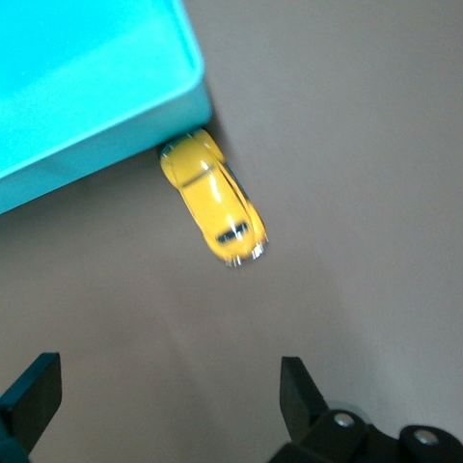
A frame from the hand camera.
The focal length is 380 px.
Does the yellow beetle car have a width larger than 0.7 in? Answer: Yes.
